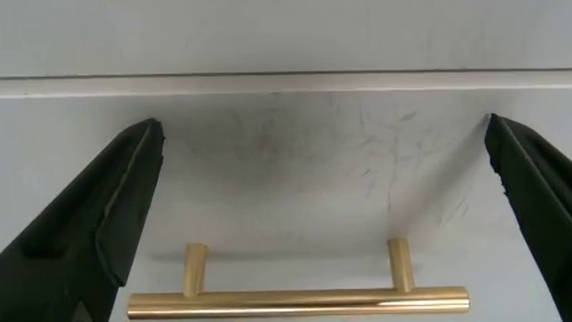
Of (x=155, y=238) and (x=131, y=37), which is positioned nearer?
(x=131, y=37)

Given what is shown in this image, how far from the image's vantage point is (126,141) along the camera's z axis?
0.355ft

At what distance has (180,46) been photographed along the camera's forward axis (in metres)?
0.107

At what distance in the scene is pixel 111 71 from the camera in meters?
0.113

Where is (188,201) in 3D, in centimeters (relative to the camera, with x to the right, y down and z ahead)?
(-3.3, 1.4, 14.8)

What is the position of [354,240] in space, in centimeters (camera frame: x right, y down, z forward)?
(2.6, 3.0, 16.5)

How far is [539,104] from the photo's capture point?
0.384 feet

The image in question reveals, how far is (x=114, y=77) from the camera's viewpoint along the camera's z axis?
114mm

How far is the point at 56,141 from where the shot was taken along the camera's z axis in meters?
0.129

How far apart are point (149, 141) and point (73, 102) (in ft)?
0.084

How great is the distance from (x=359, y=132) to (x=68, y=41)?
0.081 metres

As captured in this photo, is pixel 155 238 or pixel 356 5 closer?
pixel 356 5

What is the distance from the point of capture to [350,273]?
0.182 metres

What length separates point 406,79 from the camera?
11.3cm

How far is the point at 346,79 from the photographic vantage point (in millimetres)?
113

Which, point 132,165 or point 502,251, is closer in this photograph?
point 132,165

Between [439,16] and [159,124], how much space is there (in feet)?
0.259

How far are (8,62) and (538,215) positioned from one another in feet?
0.443

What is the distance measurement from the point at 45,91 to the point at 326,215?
0.096 meters

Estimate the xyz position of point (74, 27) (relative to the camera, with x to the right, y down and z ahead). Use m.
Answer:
(-0.051, -0.033, 0.104)
